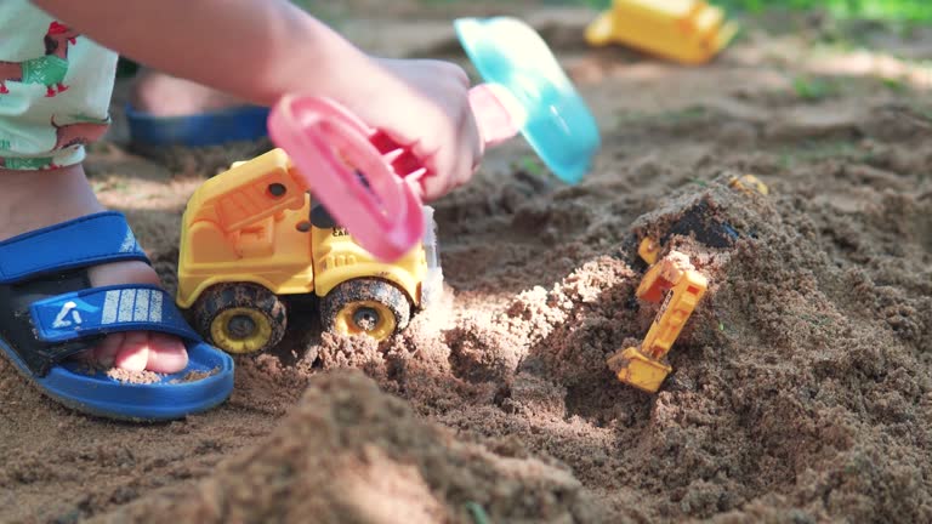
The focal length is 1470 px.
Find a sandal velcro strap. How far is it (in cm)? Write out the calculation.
Pixel: (108, 313)
Endpoints: (32, 315), (180, 312)
Size in pixels = sqrt((180 - 32)**2 + (315 - 312)**2) = 148 px
Actual size ~ 7.3 cm
Depth = focal length * actual size / size in pixels = 1470 * 7.3 / 148 = 72.5 cm
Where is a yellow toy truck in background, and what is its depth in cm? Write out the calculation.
Pixel: (289, 258)
Endpoints: (182, 237), (437, 295)
Size in pixels = sqrt((437 - 182)**2 + (295 - 237)**2) = 262 px
Actual size ~ 13.2 cm
Depth = focal length * actual size / size in pixels = 1470 * 13.2 / 262 = 74.1 cm
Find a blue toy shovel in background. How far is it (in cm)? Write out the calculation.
Pixel: (399, 170)
Endpoints: (307, 184), (572, 85)
Size in pixels = sqrt((572 - 307)**2 + (184 - 85)**2) = 283 px
Actual size ~ 12.3 cm
Depth = focal length * actual size / size in pixels = 1470 * 12.3 / 283 = 63.9 cm
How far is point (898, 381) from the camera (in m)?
0.712
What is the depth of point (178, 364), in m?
0.728
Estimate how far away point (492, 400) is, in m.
0.723
